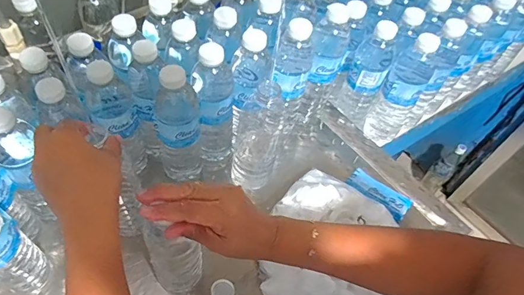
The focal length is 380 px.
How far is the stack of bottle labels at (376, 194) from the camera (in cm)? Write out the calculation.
Opposite edges: (353, 172), (406, 213)
True size: about 10.7 cm
Apparent size = sqrt((406 - 353)^2 + (213 - 172)^2) = 67 px
Distance from the camera = focal length * true size / apparent size = 380 * 10.7 / 67 = 60.7 cm
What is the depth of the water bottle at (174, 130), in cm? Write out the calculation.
Opposite edges: (174, 64), (179, 181)
True size: about 16.5 cm
Apparent size = sqrt((179 - 174)^2 + (181 - 64)^2) = 117 px
Distance from the camera = focal length * true size / apparent size = 380 * 16.5 / 117 = 53.6 cm
